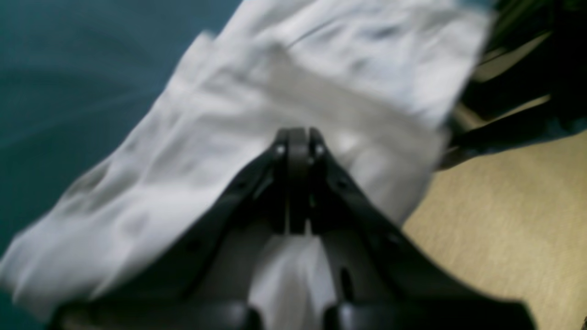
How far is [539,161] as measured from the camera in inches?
41.00

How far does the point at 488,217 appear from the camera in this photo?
38.76 inches

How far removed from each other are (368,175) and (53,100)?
0.855 feet

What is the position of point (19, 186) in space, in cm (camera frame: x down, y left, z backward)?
(1.5, 21.2, -18.5)

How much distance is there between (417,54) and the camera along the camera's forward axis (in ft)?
0.740

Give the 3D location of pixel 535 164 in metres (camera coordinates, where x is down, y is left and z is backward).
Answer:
(-0.012, -1.003, -1.038)

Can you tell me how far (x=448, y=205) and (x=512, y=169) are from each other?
0.332 metres

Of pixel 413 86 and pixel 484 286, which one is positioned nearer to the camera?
pixel 413 86

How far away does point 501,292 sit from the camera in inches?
36.50

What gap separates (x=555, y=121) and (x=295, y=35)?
79.9 cm

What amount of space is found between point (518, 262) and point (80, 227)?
1.317 meters

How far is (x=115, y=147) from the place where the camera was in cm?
19.6

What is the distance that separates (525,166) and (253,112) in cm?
129.4

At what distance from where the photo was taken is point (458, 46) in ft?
0.748

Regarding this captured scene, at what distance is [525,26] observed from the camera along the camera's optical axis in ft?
1.960

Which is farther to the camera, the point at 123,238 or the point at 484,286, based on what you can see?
the point at 484,286

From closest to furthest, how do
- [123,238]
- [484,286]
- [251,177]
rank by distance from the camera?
1. [251,177]
2. [123,238]
3. [484,286]

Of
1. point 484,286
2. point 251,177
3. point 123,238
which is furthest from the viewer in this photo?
point 484,286

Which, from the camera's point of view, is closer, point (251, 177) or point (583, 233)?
point (251, 177)

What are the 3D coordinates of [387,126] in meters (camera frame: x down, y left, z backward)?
(-0.035, -0.075, -0.209)

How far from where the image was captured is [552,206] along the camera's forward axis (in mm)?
1006

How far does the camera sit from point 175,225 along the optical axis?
0.182 meters

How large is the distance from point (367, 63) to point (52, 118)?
26.5 centimetres
